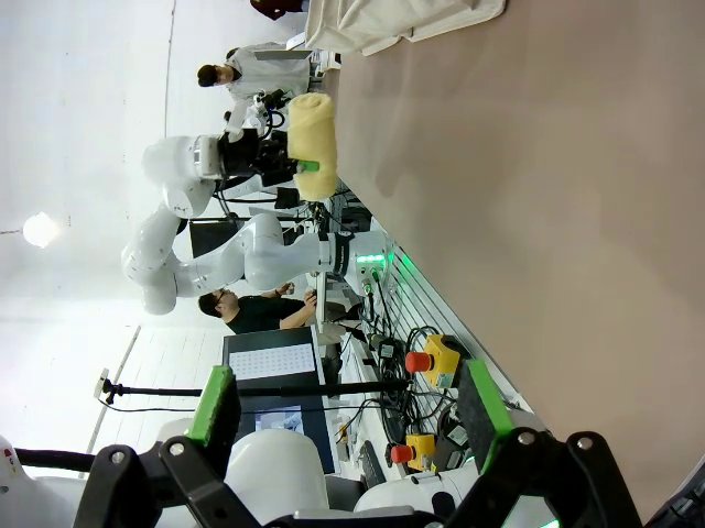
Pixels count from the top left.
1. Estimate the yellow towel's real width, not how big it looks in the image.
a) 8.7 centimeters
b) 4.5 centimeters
a
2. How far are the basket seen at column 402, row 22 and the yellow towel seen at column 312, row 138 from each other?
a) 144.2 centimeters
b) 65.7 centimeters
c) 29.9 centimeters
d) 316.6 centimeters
c
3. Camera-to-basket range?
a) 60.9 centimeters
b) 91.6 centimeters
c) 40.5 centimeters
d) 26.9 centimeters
c
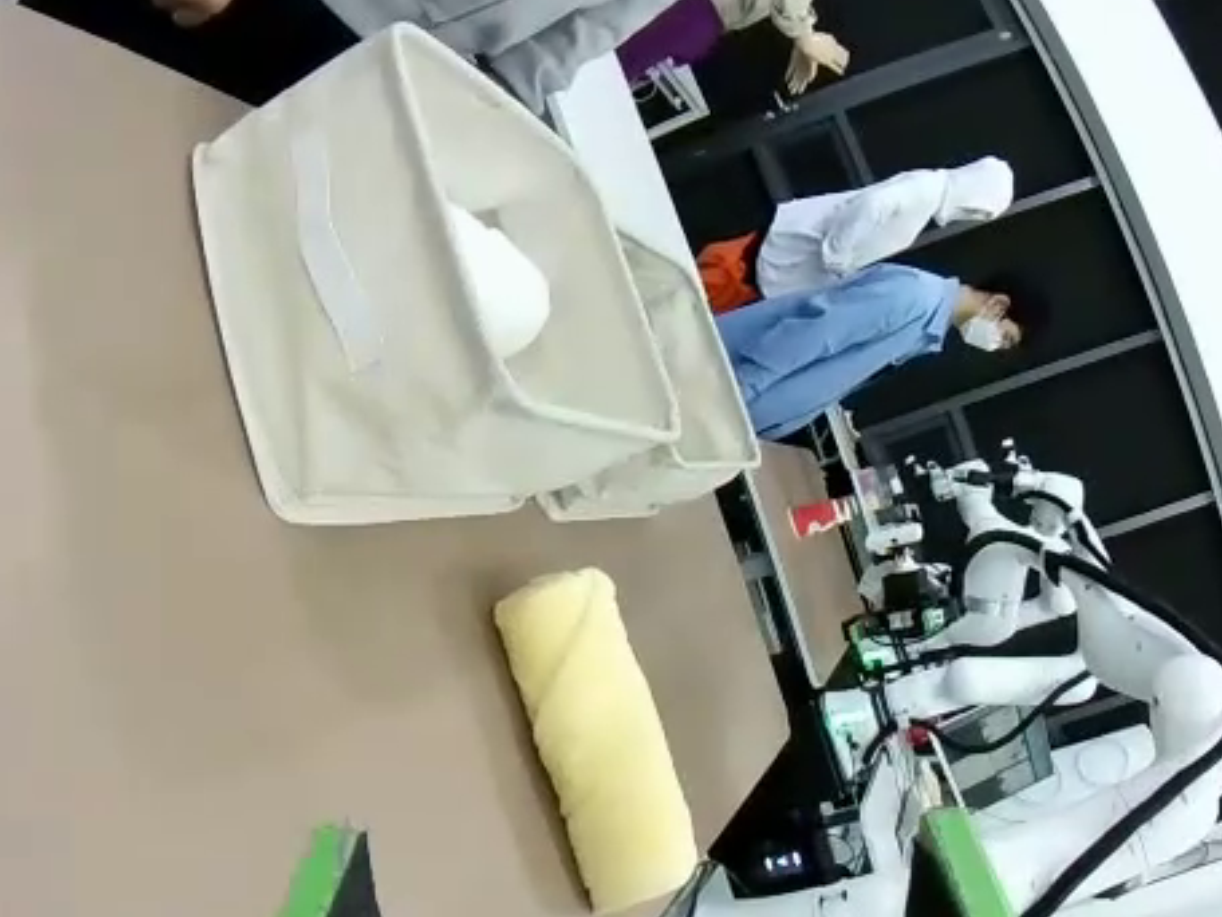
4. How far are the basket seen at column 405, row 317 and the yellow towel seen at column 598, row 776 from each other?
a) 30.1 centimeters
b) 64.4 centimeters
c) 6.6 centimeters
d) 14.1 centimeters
a
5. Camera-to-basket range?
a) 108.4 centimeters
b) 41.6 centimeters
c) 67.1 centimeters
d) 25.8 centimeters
b
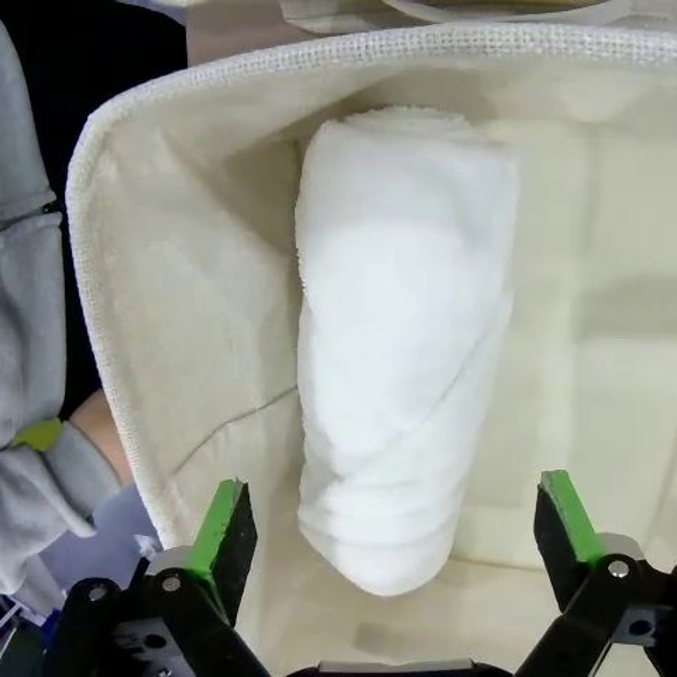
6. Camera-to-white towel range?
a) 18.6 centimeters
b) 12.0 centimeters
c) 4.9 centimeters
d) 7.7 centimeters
a
